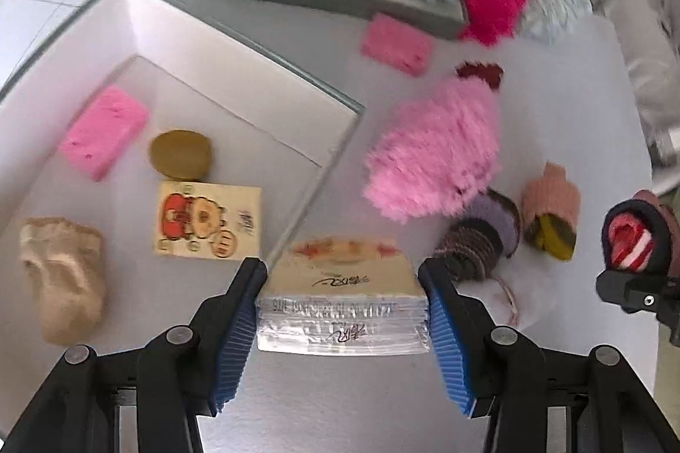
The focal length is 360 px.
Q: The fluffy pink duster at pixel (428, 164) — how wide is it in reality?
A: The fluffy pink duster at pixel (428, 164): about 8.9 centimeters.
